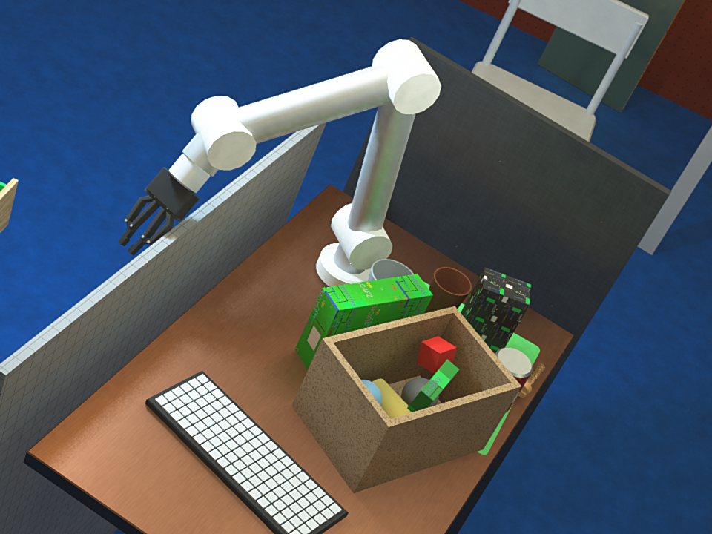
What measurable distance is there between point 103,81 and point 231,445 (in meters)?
2.55

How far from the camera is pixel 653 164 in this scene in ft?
17.60

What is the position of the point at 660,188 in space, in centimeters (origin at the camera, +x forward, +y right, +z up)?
(273.1, 61.0, 15.7)

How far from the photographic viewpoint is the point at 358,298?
2387 mm

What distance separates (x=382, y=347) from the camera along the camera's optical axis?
2371 millimetres

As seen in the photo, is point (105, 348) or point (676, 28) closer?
point (105, 348)

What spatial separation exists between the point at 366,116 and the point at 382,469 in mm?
2792

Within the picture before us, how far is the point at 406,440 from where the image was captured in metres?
2.23

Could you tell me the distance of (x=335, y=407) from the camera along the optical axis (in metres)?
2.26

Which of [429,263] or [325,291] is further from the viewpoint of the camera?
[429,263]

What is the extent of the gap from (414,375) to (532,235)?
54.7 centimetres

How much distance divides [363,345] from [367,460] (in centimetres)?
21.1

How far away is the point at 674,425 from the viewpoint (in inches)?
165.70

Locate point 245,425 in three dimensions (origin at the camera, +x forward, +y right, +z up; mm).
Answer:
(2271, -183, -264)

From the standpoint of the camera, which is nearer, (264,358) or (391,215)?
(264,358)

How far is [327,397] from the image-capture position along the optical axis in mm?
2277

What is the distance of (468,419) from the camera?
7.593 feet
